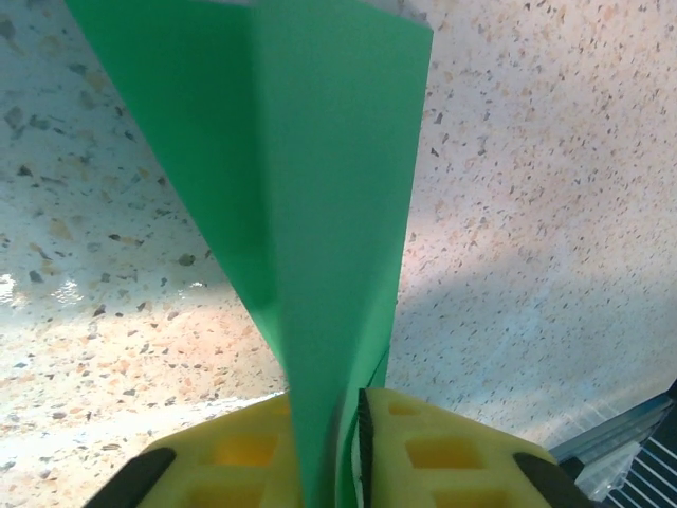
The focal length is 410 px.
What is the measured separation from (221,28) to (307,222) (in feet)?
0.137

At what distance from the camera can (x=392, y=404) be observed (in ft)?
0.259

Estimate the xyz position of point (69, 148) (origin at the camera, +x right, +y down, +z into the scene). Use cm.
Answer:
(-5.2, -2.0, 7.9)

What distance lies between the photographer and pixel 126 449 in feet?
0.392

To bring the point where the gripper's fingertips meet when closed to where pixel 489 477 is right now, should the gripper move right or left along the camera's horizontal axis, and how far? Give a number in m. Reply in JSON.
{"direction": "right", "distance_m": 0.020}

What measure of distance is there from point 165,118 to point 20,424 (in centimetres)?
8.4

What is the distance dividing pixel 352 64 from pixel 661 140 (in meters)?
0.185

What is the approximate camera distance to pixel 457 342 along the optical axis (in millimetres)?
185

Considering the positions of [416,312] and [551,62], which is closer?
[551,62]

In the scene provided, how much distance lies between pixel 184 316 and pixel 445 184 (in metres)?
0.089

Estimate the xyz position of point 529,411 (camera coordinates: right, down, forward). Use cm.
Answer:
(12.8, 10.6, 27.4)

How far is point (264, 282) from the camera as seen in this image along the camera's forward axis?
10.8 cm

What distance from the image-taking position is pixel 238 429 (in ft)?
0.230

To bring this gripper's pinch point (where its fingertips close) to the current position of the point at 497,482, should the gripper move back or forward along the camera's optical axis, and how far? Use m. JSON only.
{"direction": "back", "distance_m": 0.037}

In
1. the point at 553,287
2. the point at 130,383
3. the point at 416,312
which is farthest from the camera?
the point at 553,287

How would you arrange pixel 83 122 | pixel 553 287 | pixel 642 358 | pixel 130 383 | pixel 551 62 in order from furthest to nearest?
pixel 642 358 → pixel 553 287 → pixel 551 62 → pixel 130 383 → pixel 83 122

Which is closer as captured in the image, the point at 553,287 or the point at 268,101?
the point at 268,101

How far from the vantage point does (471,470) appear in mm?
58

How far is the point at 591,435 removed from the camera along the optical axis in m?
0.390

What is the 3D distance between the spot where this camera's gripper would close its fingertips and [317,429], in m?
0.017

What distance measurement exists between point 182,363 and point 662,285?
0.328 metres

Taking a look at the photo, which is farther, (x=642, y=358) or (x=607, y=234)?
(x=642, y=358)

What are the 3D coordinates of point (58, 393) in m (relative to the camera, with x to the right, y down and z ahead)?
(-0.069, 0.035, 0.101)

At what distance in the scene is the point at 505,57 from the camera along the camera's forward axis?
0.123 metres

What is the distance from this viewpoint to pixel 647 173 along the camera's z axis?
0.202 m

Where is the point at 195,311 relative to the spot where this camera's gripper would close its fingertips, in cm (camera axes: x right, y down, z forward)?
(-4.0, -1.9, 1.7)

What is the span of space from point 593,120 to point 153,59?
6.26 inches
